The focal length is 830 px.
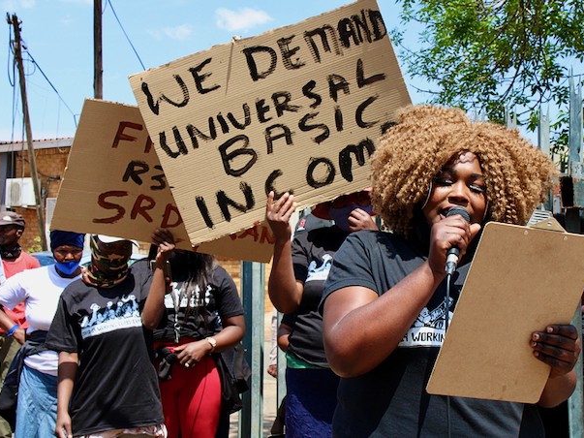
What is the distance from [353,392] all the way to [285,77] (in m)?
1.73

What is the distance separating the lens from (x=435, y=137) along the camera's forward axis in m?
2.55

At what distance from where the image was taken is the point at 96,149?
163 inches

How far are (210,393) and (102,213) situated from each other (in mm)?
1492

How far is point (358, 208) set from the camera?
416cm

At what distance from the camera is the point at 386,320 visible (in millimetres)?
2185

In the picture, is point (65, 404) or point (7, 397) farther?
point (7, 397)

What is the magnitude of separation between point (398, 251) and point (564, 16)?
7851 millimetres

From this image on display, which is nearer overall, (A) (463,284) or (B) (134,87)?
(A) (463,284)

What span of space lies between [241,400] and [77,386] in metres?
1.40

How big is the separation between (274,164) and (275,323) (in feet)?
7.93

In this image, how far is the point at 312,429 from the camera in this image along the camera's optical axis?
4.17 m

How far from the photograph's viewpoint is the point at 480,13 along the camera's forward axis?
10.4 metres

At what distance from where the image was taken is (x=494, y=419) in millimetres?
2336

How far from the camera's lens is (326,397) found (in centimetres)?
423

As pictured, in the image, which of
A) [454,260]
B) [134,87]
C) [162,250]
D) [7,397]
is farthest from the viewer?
[7,397]

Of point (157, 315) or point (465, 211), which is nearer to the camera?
point (465, 211)

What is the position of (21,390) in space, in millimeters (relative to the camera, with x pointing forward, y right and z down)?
(5602, -1818, 1150)

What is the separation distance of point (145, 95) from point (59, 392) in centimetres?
205

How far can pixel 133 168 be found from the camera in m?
4.21

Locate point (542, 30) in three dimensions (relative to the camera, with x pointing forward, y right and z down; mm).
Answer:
(9543, 2868, -2154)

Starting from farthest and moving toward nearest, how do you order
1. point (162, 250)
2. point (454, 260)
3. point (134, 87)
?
1. point (162, 250)
2. point (134, 87)
3. point (454, 260)

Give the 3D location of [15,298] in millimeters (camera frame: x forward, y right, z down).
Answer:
(6004, -1997, 576)
